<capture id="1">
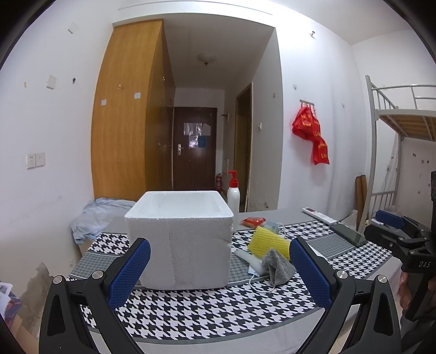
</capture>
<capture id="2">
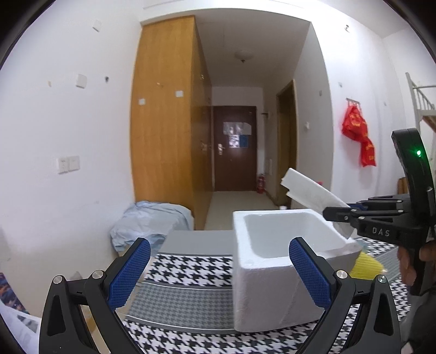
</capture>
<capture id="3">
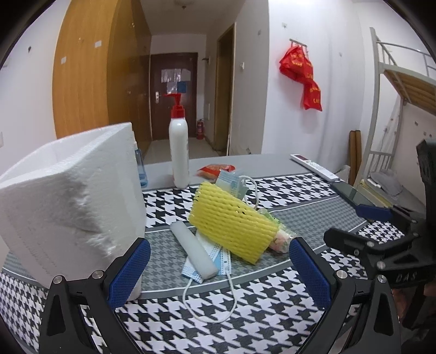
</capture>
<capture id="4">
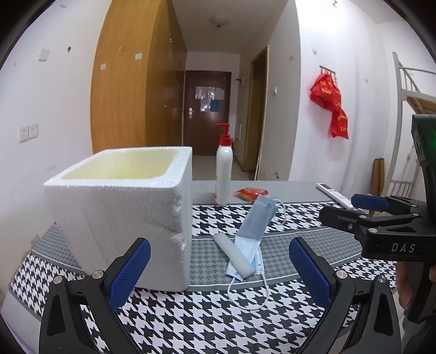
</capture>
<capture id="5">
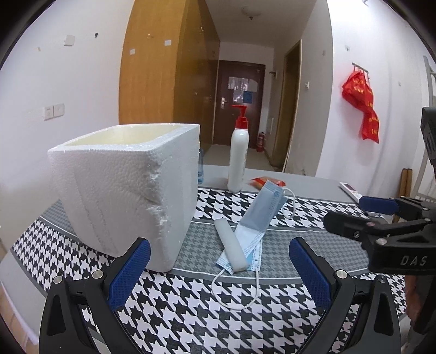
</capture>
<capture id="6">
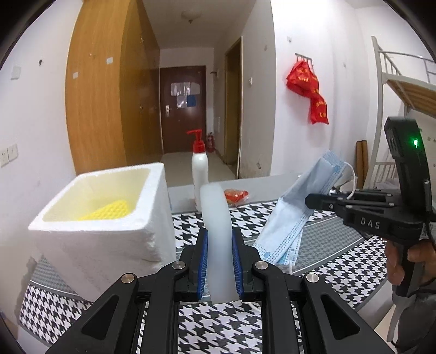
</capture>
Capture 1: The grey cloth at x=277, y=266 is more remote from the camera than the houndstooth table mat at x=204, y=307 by five centimetres.
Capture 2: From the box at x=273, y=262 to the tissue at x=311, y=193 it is eleven centimetres.
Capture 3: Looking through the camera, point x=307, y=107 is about one hundred twenty-three centimetres away.
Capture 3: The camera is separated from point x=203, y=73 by three hundred seven centimetres.
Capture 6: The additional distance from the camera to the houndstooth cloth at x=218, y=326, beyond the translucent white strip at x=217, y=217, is five centimetres.
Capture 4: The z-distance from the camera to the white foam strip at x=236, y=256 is twenty-five centimetres.
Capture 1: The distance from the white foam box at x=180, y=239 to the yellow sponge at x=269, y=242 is twenty-two centimetres.
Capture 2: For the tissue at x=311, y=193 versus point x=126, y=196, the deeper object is point x=126, y=196.
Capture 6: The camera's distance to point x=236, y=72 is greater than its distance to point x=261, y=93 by eighty-four centimetres.
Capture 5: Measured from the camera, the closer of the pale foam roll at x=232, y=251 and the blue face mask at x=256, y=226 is the pale foam roll.
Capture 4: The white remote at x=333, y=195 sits forty-eight centimetres from the camera.
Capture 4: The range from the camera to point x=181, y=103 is three hundred thirty-two centimetres.
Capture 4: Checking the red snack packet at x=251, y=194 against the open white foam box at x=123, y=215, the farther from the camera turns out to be the red snack packet.
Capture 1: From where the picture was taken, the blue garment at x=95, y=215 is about one hundred nine centimetres away.
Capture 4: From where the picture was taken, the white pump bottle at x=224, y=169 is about thirty-eight centimetres away.
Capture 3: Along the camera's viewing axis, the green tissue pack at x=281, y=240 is twenty centimetres out.
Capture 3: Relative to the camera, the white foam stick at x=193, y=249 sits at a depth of twenty centimetres.
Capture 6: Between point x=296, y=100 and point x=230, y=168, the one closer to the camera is point x=296, y=100.
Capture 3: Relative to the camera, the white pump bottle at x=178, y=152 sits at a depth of thirty-two centimetres.
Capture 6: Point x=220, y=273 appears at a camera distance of eleven centimetres.
